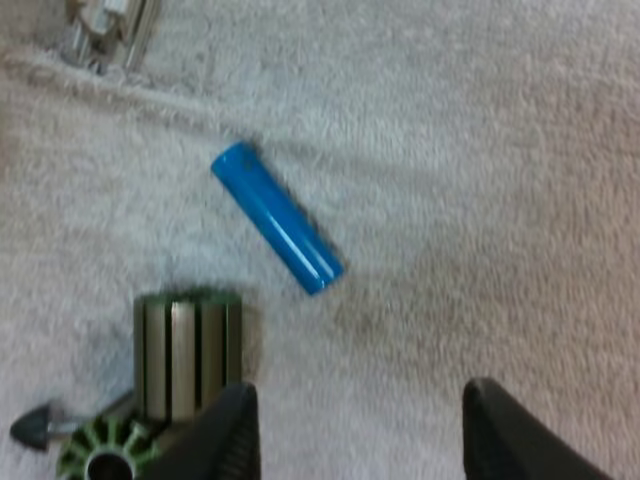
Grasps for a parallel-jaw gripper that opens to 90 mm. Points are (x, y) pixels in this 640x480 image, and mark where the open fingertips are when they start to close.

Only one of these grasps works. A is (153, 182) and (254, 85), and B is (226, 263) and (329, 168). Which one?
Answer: B

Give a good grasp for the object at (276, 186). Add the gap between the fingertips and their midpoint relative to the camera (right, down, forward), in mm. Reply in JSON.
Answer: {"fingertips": [[239, 249], [318, 186]], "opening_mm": 40, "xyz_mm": [-20, -13, 244]}

